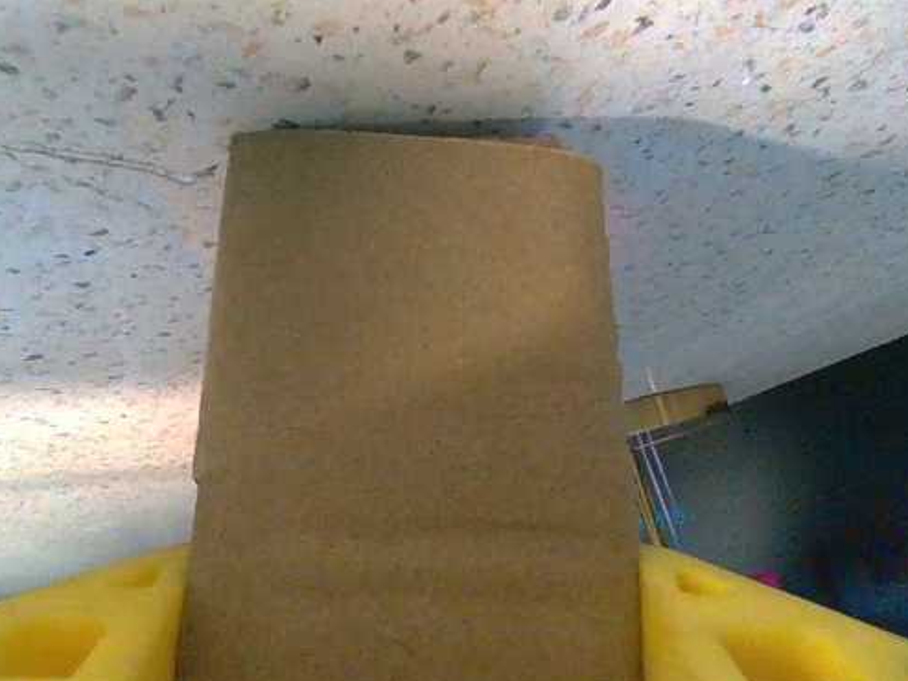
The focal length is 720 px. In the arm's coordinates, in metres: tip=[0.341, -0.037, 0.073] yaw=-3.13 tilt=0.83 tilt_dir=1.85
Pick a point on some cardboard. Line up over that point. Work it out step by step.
Cardboard: at (413, 575)
Going straight down, the gripper lands at: (301, 159)
Gap right in the picture ≈ 0.000 m
Gap up in the picture ≈ 0.016 m (measured in the arm's xy plane; from this camera angle, the point appears below the landing spot)
Picture right, in the arm's axes = (cos(yaw), sin(yaw)) = (cos(-3.13), sin(-3.13)) = (-1.000, -0.012)
Picture up, in the arm's axes = (-sin(yaw), cos(yaw)) = (0.012, -1.000)
Move = gap right * picture right + gap up * picture up = 0.000 * (-1.000, -0.012) + 0.016 * (0.012, -1.000) = (0.000, -0.016) m
New position = tip + move = (0.341, -0.037) + (0.000, -0.016) = (0.341, -0.053) m
Length of the move = sqrt(0.000^2 + (-0.016)^2) = 0.016 m
Lined up to begin with (within 0.02 m)? 0.016 < 0.02, so yes
